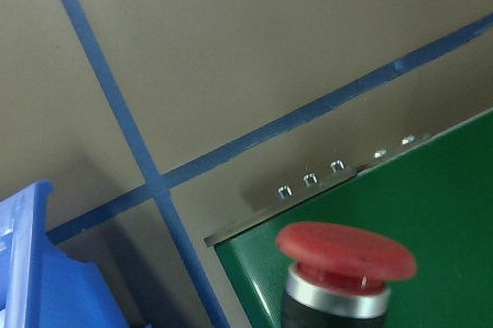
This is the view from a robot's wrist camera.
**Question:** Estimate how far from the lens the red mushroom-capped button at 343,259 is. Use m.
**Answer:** Its depth is about 0.143 m.

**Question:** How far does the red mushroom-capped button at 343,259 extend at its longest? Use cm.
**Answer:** 4.0 cm.

